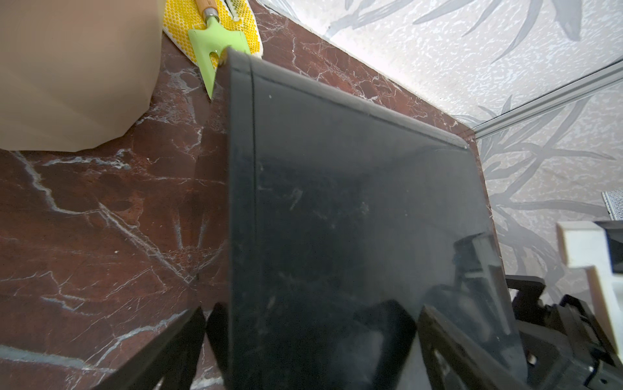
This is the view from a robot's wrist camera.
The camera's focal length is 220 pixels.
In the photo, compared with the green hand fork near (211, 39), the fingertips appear lower.
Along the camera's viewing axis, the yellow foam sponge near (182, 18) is 259 mm out.
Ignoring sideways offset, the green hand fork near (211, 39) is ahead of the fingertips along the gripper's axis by 254 mm.
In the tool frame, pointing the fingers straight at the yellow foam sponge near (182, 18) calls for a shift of 151 mm to the left and 145 mm up.
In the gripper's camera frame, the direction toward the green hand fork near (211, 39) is up.
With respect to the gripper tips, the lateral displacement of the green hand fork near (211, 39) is 120 mm to the left.
